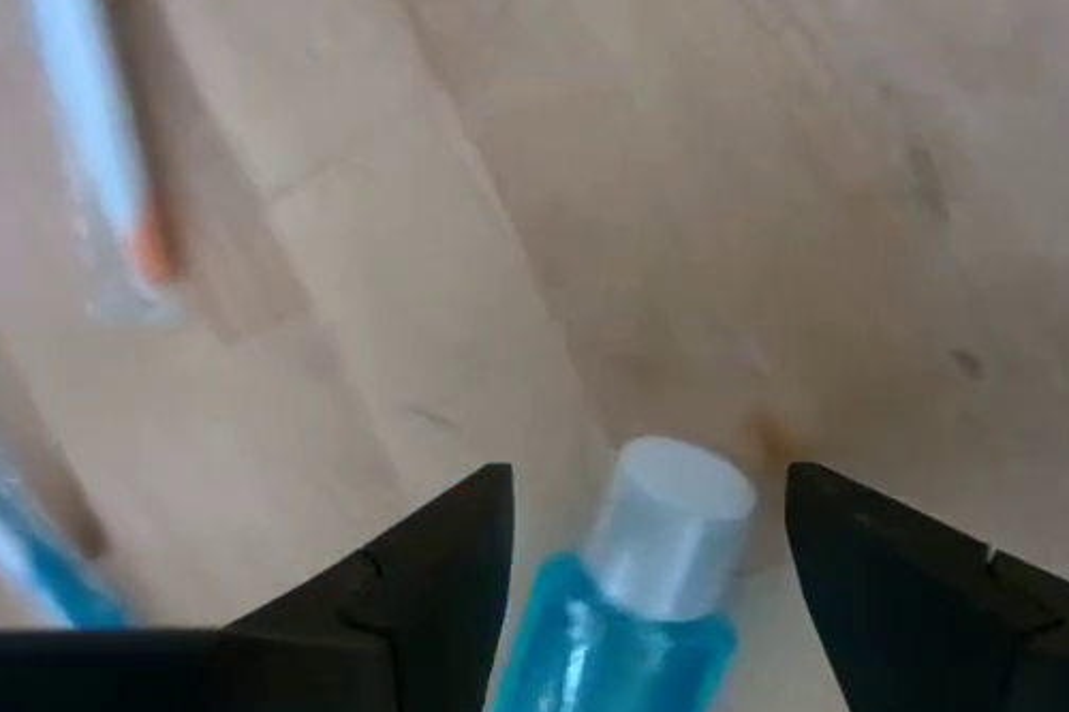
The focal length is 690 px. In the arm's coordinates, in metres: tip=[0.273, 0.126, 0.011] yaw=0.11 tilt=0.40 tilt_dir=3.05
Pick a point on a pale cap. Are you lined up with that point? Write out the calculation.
Pale cap: pixel (633, 606)
Spot straight below the gripper: (653, 482)
Offset right in the image ~ -0.001 m
Offset up in the image ~ -0.021 m
Image right, in the arm's axes = (cos(yaw), sin(yaw)) = (cos(0.11), sin(0.11)) = (0.994, 0.110)
Image up, in the arm's axes = (-sin(yaw), cos(yaw)) = (-0.110, 0.994)
Move = offset right * image right + offset up * image up = -0.001 * (0.994, 0.110) + (-0.021) * (-0.110, 0.994) = (0.001, -0.021) m
Goal = tip + move = (0.273, 0.126) + (0.001, -0.021) = (0.274, 0.105) m
Distance to move = sqrt(0.001**2 + (-0.021)**2) = 0.021 m
Lined up (within 0.02 m)? 0.021 >= 0.02, so no
